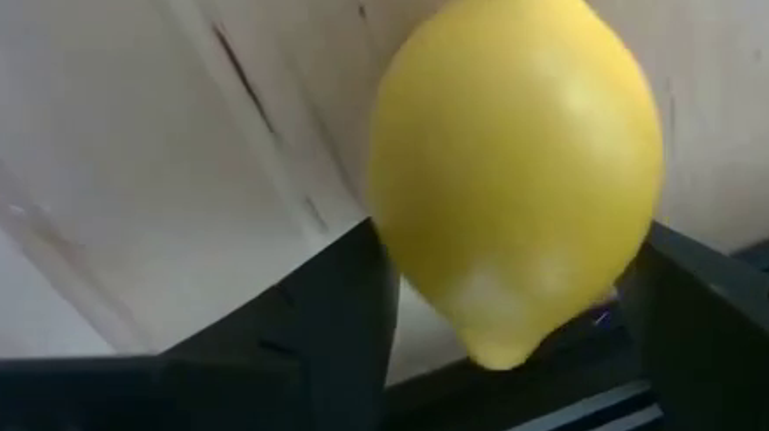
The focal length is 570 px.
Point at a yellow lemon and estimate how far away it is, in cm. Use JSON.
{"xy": [512, 166], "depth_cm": 7.3}
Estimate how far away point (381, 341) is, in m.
0.084
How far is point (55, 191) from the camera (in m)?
0.096
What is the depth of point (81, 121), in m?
0.091
